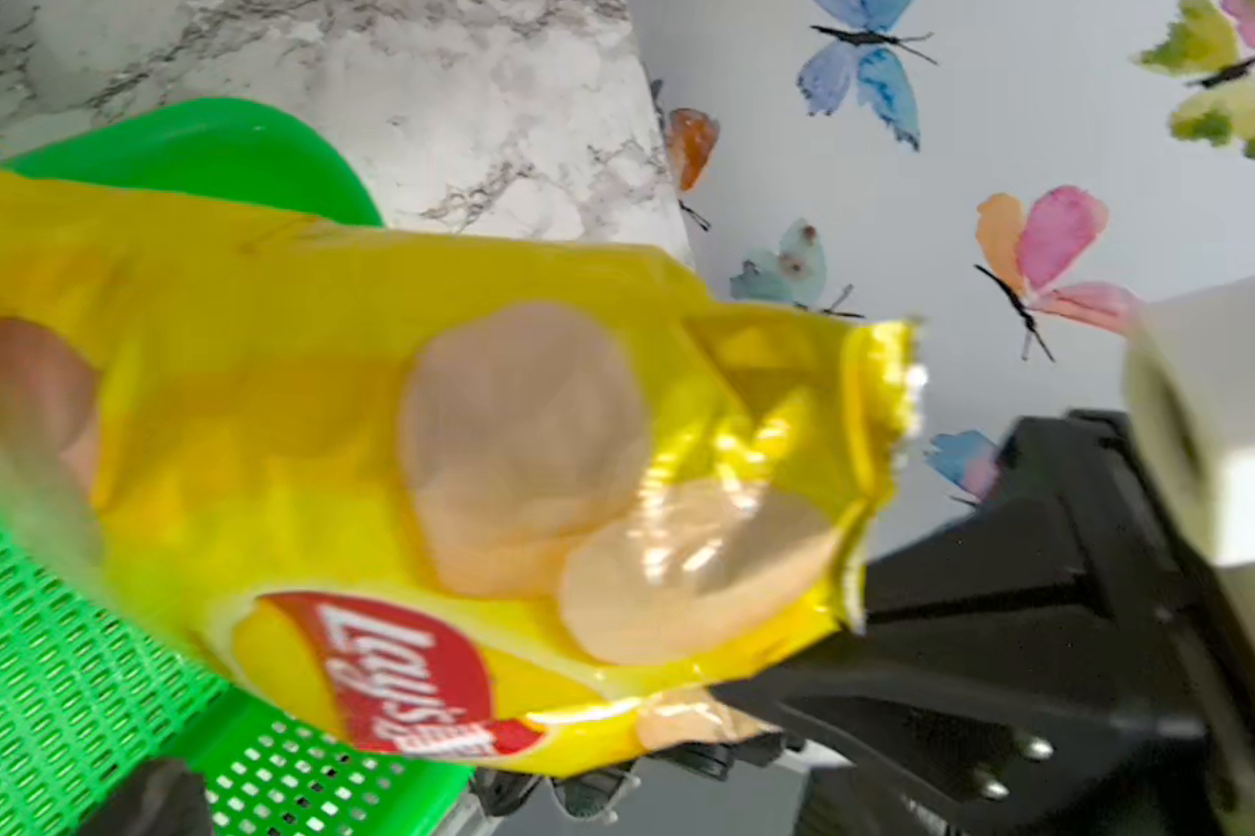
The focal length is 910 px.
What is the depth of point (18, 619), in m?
0.334
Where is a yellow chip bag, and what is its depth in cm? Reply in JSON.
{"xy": [349, 457], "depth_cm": 12.7}
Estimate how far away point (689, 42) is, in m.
0.723
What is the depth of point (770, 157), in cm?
71.1
